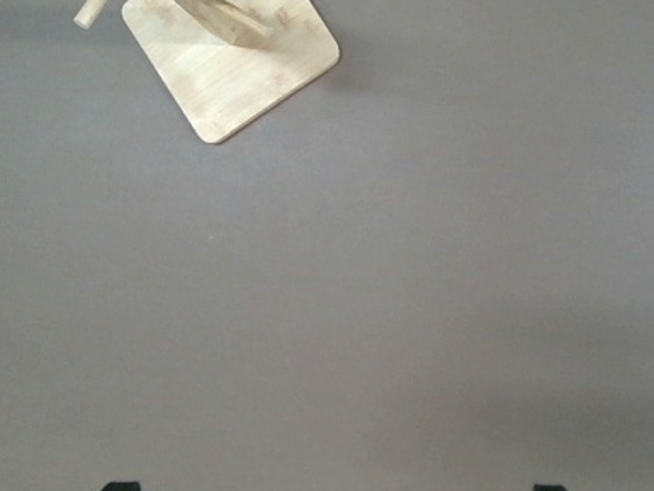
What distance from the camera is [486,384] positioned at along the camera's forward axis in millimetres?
635

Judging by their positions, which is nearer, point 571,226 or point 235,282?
point 571,226

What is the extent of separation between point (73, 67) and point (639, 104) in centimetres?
55.2

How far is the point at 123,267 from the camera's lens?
2.232ft

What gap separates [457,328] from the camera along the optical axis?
637 millimetres

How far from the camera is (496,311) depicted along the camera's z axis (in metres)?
0.63

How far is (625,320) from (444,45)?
318 mm

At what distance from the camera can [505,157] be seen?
24.58 inches

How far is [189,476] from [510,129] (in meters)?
0.47

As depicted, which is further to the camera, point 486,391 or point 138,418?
point 138,418

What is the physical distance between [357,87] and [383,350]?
25.8 cm

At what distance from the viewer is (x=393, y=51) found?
63.5 cm

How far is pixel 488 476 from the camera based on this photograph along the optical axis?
0.64m

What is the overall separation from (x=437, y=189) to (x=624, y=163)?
17.9 centimetres

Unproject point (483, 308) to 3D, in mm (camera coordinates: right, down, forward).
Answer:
(153, 62, 633)

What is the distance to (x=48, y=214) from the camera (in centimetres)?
68.8

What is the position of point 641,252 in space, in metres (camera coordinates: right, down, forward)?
(0.302, 0.006, 0.610)

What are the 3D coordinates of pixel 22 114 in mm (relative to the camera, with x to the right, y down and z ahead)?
(-303, -130, 687)

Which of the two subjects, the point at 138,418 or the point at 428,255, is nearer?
the point at 428,255

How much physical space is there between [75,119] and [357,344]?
359mm

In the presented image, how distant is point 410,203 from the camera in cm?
63.8
